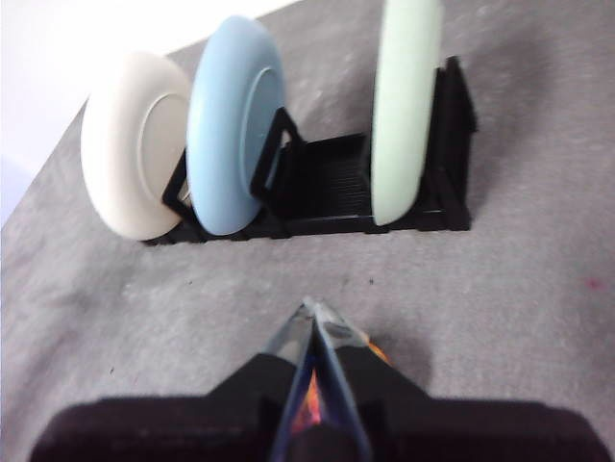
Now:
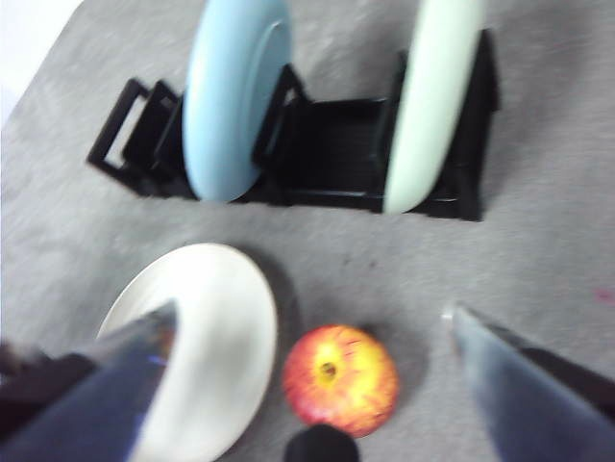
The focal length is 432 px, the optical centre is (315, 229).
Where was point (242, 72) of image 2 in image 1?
[237, 107]
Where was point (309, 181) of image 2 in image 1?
[307, 212]
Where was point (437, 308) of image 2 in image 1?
[436, 314]
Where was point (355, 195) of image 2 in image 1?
[349, 218]
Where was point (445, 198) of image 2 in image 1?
[432, 210]
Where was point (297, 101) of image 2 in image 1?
[292, 142]
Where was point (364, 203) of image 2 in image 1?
[359, 225]
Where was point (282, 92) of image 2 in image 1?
[277, 132]
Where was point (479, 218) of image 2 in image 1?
[468, 227]
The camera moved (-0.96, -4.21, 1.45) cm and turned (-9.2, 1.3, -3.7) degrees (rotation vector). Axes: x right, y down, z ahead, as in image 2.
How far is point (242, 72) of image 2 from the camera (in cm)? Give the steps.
Same point in image 1: (237, 107)
Lens distortion: small
With the camera's turn undone = (237, 107) rotated by (9.2, -1.3, 3.7) degrees = (233, 22)
Shift in y = 22 - 72 = -50 px
Pixels from centre = 22 - 229 = -207 px
Depth = (focal length * move down - pixels from centre * move ahead) / shift = (432 * (-4.21) - (-207) * 1.45) / (-50) = (-1818.72 - (-300.15)) / (-50) = -1518.57 / (-50) = 30.4 cm
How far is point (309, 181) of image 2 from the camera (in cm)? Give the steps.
Same point in image 1: (307, 212)
Lens distortion: small
With the camera's turn undone = (307, 212) rotated by (9.2, -1.3, 3.7) degrees = (300, 141)
Shift in y = 141 - 181 = -40 px
Pixels from centre = 141 - 229 = -88 px
Depth = (focal length * move down - pixels from centre * move ahead) / shift = (432 * (-4.21) - (-88) * 1.45) / (-40) = (-1818.72 - (-127.6)) / (-40) = -1691.12 / (-40) = 42.3 cm
